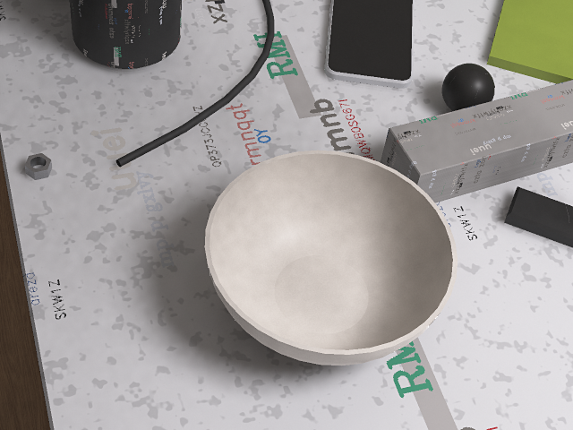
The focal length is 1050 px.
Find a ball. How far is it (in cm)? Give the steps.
Pixel: (467, 87)
Opposite edges: (442, 91), (491, 78)
Span in pixels = √((491 − 442)² + (91 − 78)²) = 51 px
Physical span ≈ 3.8 cm
Depth = focal length × physical span / span in pixels = 1050 × 3.8 / 51 = 78.2 cm
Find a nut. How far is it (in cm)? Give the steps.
Pixel: (36, 161)
Opposite edges: (25, 166), (51, 166)
Span in pixels = 51 − 25 = 26 px
Physical span ≈ 1.8 cm
Depth = focal length × physical span / span in pixels = 1050 × 1.8 / 26 = 72.7 cm
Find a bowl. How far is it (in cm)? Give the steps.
Pixel: (329, 256)
Opposite edges: (207, 258), (457, 258)
Span in pixels = 457 − 207 = 250 px
Physical span ≈ 15.4 cm
Depth = focal length × physical span / span in pixels = 1050 × 15.4 / 250 = 64.7 cm
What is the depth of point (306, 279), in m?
0.69
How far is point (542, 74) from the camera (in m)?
0.84
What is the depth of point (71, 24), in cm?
83.1
